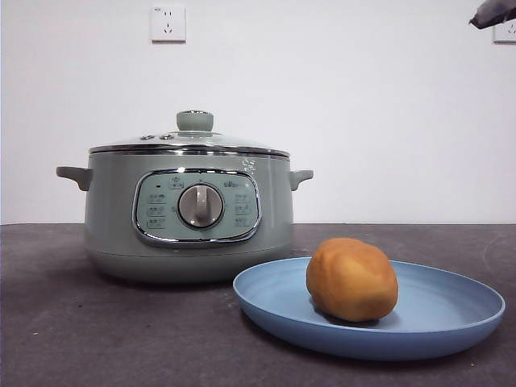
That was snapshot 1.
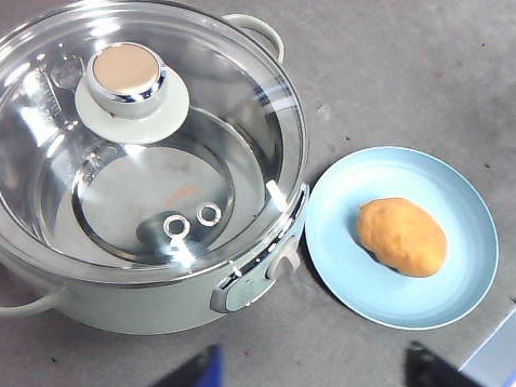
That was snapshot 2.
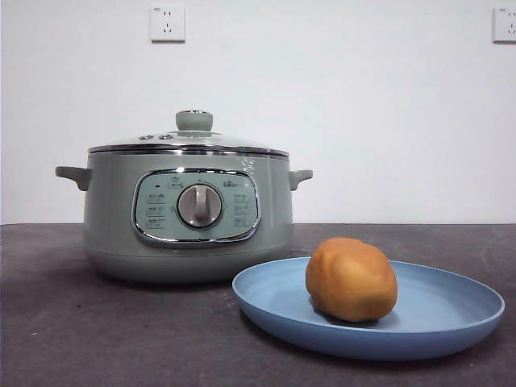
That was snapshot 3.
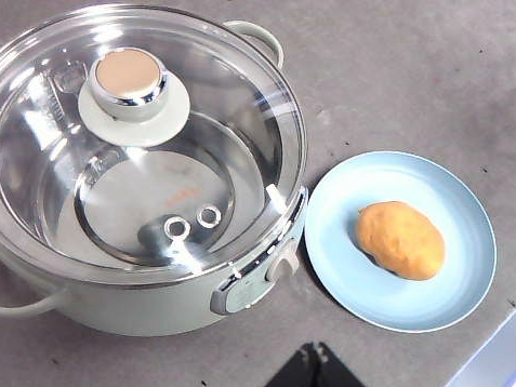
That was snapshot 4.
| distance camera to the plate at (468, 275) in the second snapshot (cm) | 49.5 |
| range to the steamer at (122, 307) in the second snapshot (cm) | 33.7 |
